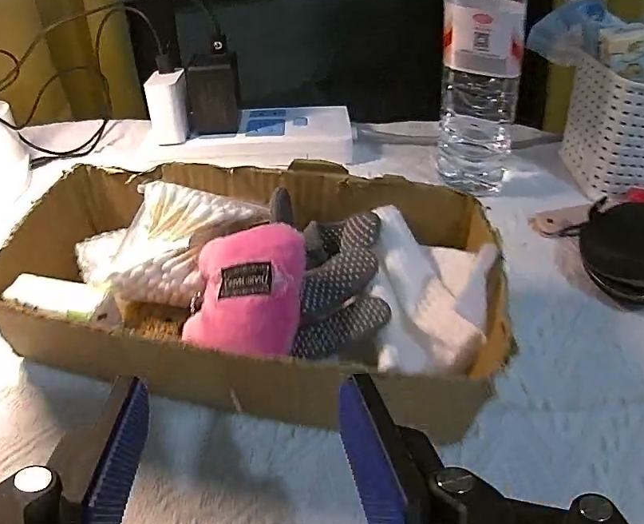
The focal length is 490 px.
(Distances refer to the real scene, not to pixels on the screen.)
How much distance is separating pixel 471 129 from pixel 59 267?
1.024ft

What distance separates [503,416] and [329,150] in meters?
0.269

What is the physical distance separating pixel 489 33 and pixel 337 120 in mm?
176

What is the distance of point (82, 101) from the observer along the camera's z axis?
0.606 m

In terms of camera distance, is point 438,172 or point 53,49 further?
point 53,49

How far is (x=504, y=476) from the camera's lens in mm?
212

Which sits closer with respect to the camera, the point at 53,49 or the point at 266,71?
the point at 53,49

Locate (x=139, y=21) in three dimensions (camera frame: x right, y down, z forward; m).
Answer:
(-0.262, -0.363, 0.636)

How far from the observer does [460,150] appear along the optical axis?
37.2cm

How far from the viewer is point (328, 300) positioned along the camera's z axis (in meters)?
0.241

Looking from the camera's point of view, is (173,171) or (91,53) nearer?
(173,171)

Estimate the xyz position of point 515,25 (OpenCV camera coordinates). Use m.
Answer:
(0.141, -0.162, 0.297)

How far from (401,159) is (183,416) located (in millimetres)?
300

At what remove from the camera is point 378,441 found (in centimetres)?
9.2

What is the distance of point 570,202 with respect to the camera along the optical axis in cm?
38.5

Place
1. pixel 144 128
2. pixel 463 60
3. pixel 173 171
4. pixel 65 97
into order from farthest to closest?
pixel 65 97 → pixel 144 128 → pixel 463 60 → pixel 173 171

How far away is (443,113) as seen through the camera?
1.224 feet

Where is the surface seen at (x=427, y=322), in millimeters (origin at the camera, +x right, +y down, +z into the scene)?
(53, 30, 240)

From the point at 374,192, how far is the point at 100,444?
0.735 ft

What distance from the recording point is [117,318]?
9.51 inches

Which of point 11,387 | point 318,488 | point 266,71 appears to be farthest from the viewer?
point 266,71

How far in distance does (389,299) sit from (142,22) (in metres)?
0.628

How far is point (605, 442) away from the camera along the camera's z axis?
0.221 metres
